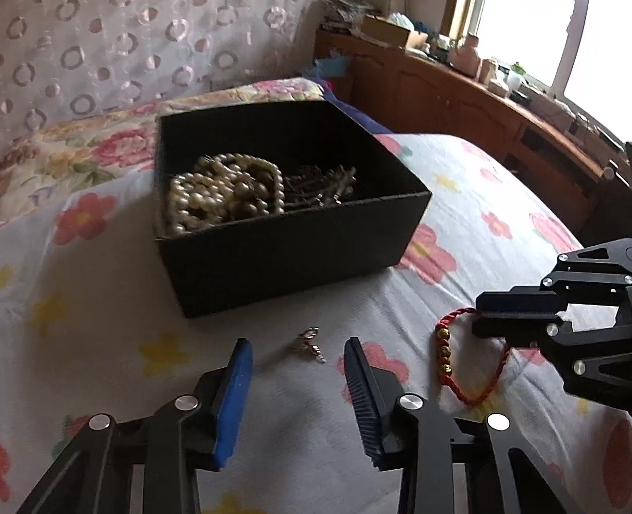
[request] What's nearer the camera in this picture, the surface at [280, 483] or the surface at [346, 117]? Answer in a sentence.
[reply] Looking at the surface at [280, 483] and the surface at [346, 117], what sits nearer the lens is the surface at [280, 483].
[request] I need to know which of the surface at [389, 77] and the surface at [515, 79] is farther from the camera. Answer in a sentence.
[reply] As for the surface at [389, 77] and the surface at [515, 79], the farther away is the surface at [389, 77].
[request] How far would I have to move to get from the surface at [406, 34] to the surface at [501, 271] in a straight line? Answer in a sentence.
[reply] The 3D distance between the surface at [406, 34] and the surface at [501, 271] comes to 163.4 cm.
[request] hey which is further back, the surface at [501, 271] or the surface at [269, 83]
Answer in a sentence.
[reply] Of the two, the surface at [501, 271] and the surface at [269, 83], the farther is the surface at [269, 83].
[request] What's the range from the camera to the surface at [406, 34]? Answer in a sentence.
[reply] From the viewpoint of this photo, the surface at [406, 34] is 123.1 cm away.
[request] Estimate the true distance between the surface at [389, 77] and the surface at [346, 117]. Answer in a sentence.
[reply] The vector from the surface at [389, 77] to the surface at [346, 117] has a length of 156.9 cm.
